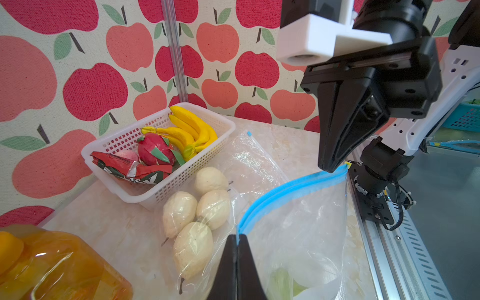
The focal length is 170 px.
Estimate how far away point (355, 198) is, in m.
0.461
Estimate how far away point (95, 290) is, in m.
0.213
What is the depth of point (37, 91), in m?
0.374
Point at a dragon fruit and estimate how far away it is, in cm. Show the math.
Position in the image: (155, 153)
Opposite edges: (138, 149), (172, 149)
Apparent size = 172 - 138 = 34 px
Actual size ≈ 9.2 cm
Depth = focal length · actual size / apparent size = 170 · 9.2 / 34 = 46.0 cm
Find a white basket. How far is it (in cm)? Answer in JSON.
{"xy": [169, 185], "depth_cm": 38.8}
